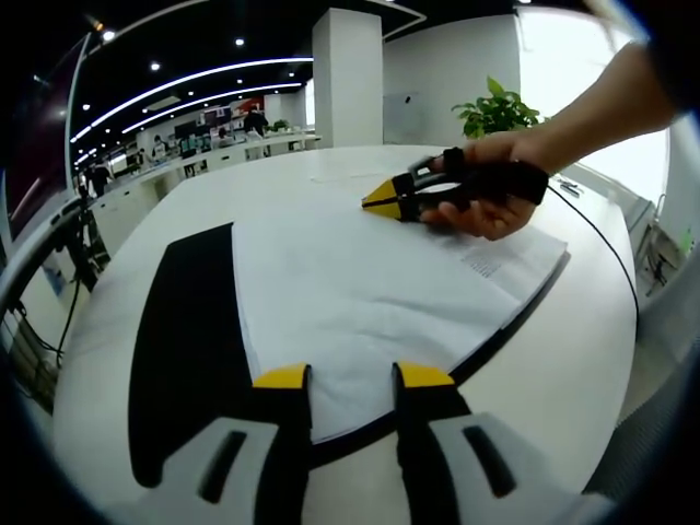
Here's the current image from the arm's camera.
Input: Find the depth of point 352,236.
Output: Roughly 24.2 centimeters.
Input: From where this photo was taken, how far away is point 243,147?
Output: Roughly 190.4 centimeters.
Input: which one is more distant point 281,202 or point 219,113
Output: Point 219,113.
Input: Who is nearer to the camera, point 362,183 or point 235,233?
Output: Point 235,233.
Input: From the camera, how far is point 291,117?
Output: Roughly 566.7 centimeters.
